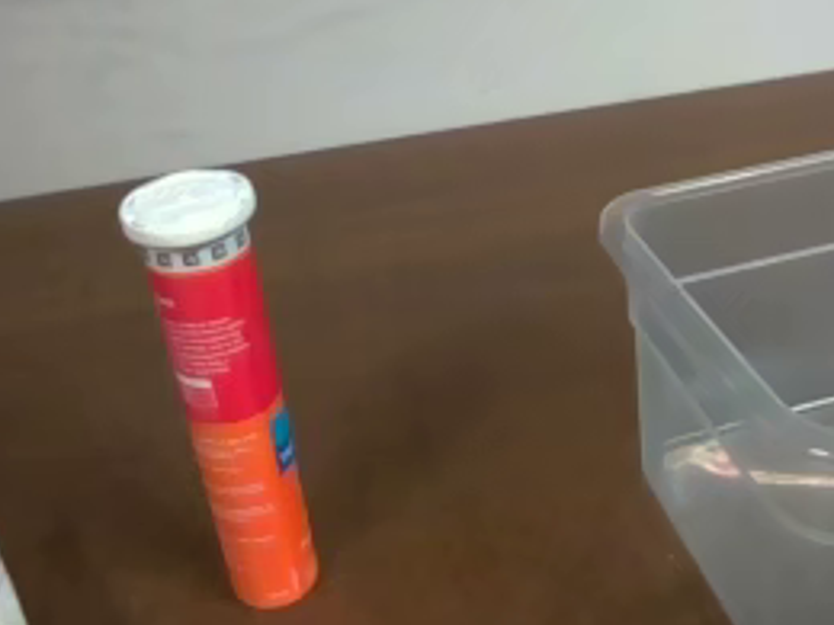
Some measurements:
Tell me if the white cap would slide into a 0.07 metres opening without touching the sides. Return a boolean.
true
From this vantage point, how far off is the white cap? Reply in plain English.
Estimated at 0.266 metres.
